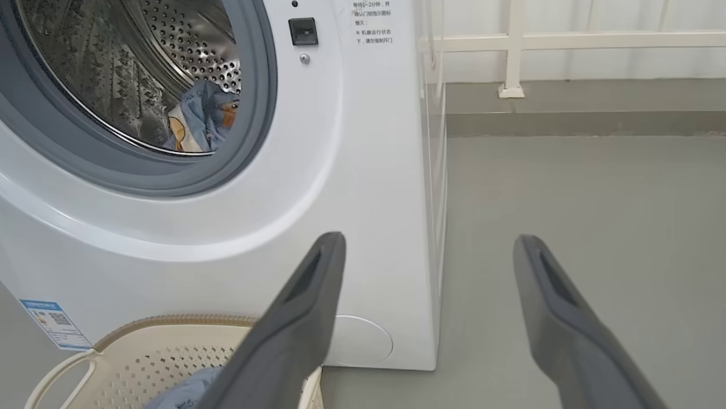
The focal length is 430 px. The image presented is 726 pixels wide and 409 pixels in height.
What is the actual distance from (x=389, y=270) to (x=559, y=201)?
21.12 inches

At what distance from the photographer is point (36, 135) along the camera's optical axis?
1.573 feet

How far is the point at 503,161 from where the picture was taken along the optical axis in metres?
1.004

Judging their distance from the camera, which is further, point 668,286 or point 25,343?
point 25,343

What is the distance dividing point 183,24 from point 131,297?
0.423 meters

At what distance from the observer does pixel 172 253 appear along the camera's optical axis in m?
0.528

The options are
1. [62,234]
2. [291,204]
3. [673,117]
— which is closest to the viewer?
[291,204]

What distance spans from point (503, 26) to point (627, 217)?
1.925ft

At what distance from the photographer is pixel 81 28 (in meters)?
0.648

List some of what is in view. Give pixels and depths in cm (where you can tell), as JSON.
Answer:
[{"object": "white railing", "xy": [685, 42], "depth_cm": 99.6}, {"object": "basket", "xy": [77, 375]}]

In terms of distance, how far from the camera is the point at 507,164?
988 mm

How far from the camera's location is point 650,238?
28.46 inches

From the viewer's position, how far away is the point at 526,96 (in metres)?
1.118

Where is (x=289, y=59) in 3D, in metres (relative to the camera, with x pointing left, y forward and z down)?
(0.063, 0.370, -0.125)

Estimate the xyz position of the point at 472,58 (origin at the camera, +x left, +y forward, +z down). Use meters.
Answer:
(-0.302, 1.144, -0.405)

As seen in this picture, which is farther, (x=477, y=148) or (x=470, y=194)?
(x=477, y=148)

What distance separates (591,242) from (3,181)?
2.799 ft

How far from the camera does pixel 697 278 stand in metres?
0.636
